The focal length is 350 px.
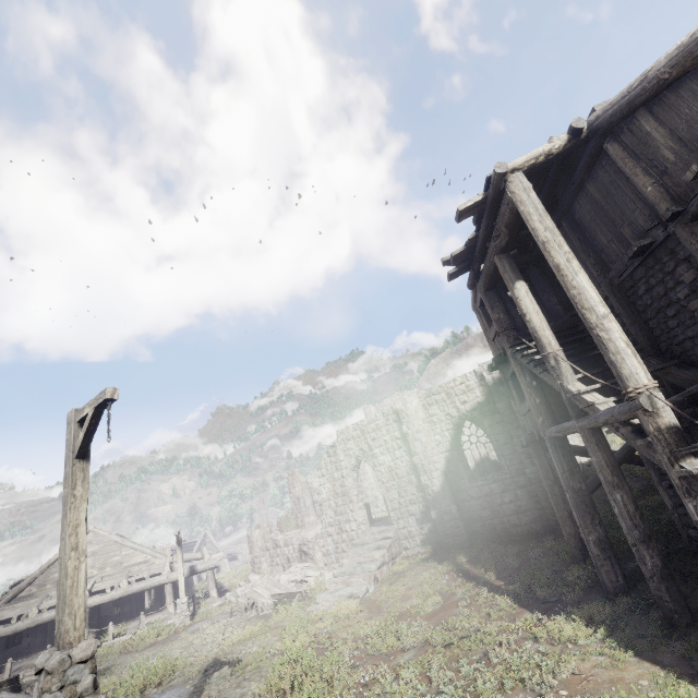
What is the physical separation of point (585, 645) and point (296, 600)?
41.3ft

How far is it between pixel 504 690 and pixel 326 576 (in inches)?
606

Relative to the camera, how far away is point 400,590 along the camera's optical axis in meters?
14.2

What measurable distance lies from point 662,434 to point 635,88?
611cm

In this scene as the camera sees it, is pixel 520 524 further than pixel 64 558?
Yes

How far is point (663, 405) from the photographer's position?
17.9ft

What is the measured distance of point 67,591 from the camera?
17.0 feet

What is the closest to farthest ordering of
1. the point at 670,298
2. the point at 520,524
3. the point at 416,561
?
the point at 670,298 → the point at 520,524 → the point at 416,561

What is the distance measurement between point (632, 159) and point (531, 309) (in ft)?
11.4

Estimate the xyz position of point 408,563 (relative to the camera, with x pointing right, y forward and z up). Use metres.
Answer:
(2.84, 16.69, -10.25)

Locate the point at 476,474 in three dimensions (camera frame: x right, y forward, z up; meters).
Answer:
(7.77, 21.34, -7.70)

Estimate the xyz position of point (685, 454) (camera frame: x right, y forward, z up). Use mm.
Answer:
(4994, 5180, -1562)

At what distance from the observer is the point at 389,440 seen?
64.3 ft

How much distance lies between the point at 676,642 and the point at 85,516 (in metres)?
10.1

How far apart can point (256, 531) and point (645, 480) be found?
22270 millimetres

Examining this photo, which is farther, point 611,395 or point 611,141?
point 611,395

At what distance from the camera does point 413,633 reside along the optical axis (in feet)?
35.0

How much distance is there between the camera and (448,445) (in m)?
17.6

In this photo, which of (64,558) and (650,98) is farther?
(650,98)

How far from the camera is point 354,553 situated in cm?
1795

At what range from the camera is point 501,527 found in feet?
51.2

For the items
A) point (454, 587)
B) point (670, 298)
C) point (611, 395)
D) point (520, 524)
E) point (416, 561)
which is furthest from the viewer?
point (416, 561)

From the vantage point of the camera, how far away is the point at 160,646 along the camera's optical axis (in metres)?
16.0
